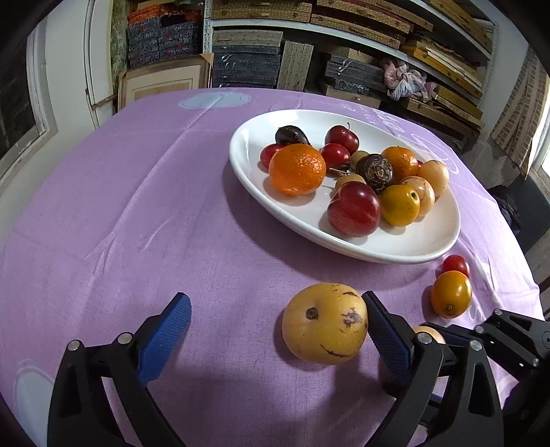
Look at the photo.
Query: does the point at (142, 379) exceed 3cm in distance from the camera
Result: yep
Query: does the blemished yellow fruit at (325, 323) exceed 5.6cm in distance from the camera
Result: yep
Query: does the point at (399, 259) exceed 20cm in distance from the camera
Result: nope
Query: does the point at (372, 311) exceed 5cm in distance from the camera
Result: yep
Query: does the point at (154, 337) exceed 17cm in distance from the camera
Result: nope
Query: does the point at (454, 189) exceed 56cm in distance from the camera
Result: nope
